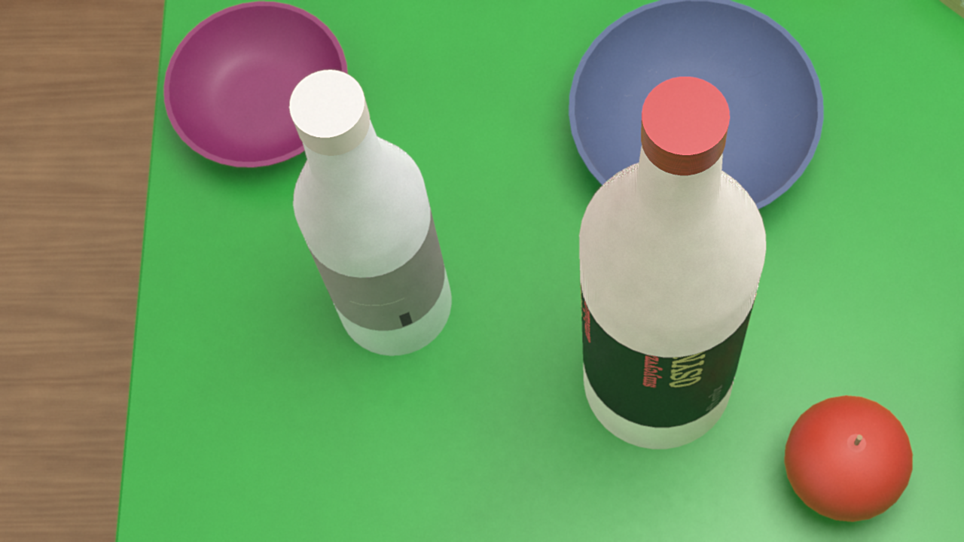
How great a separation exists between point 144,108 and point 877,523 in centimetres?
128.9

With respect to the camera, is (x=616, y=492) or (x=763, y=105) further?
(x=763, y=105)

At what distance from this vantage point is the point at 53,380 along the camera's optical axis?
1.795 meters

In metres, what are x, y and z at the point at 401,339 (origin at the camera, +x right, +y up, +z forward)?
(-0.041, -0.035, 0.832)

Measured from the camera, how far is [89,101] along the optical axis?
191.7 cm

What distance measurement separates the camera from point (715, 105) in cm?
56.1

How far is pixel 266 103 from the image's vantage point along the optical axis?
35.79 inches

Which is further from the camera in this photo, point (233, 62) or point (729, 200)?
point (233, 62)

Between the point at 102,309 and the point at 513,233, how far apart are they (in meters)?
1.045

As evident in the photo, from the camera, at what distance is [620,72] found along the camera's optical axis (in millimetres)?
892

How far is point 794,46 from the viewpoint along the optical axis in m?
0.867

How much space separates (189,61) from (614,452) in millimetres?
319

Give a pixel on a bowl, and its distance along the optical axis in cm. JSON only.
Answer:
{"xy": [246, 80], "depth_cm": 91.5}

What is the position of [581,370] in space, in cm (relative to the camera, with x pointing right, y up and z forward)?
(5.1, -5.2, 84.5)

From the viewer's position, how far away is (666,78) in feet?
2.946

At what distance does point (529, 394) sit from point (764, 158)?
18.0 centimetres

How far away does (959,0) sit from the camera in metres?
0.892

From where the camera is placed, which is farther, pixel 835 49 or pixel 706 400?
pixel 835 49
